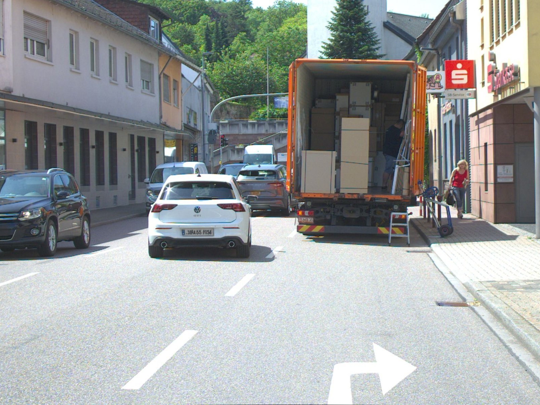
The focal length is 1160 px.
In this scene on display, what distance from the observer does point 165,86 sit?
51304 mm

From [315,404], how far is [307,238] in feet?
57.6

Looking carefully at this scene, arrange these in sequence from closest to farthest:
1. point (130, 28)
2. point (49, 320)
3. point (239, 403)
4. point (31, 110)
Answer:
point (239, 403) < point (49, 320) < point (31, 110) < point (130, 28)

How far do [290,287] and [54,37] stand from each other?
2322 cm

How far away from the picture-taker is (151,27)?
5330 centimetres

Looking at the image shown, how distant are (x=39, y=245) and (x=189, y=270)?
14.7 feet

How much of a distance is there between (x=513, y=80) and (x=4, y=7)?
45.7ft

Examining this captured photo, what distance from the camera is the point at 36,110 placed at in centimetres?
3421

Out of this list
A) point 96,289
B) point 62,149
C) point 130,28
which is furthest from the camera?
point 130,28

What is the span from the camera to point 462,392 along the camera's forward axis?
8248 millimetres

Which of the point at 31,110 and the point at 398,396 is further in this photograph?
the point at 31,110

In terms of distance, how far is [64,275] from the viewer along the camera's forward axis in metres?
17.1

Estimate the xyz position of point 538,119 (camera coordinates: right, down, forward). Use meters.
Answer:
(6.77, -2.07, 29.10)

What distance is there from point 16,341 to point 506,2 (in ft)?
66.6

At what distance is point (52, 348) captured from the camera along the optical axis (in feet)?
33.1

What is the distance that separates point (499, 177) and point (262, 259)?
12.6 meters

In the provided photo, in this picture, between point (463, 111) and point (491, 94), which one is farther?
point (463, 111)

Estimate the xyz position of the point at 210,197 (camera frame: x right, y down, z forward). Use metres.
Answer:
(-0.98, -0.09, 19.04)

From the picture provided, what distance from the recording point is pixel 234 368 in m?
9.18

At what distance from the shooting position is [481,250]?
71.5 feet

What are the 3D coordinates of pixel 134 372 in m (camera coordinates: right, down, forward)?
(-1.05, 1.31, 8.97)

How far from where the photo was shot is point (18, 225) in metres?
21.0
